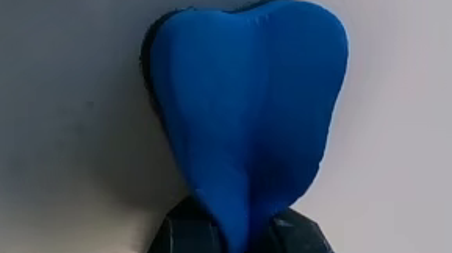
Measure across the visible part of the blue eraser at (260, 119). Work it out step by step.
Actual size ≈ 3.3 cm
Edges: (172, 154), (340, 88)
Apparent size = sqrt((340 - 172)^2 + (154 - 88)^2) = 180 px
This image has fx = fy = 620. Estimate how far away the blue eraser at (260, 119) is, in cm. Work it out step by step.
Depth = focal length * actual size / apparent size = 620 * 3.3 / 180 = 11.4 cm
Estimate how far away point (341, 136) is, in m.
0.14
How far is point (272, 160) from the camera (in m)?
0.12
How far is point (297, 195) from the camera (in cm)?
11.6
